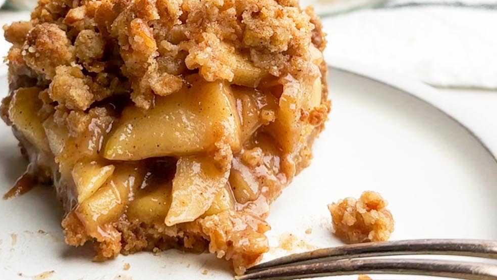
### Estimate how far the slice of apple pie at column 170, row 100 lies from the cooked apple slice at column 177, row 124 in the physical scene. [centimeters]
approx 0.7 cm

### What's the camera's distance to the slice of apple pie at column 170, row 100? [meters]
About 0.432 m.

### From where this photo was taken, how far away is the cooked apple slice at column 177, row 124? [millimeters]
Roughly 430 mm.

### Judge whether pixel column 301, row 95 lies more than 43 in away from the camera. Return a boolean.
false

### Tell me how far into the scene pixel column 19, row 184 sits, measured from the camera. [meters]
0.453 m or so.

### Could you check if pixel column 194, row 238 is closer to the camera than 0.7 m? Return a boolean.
true

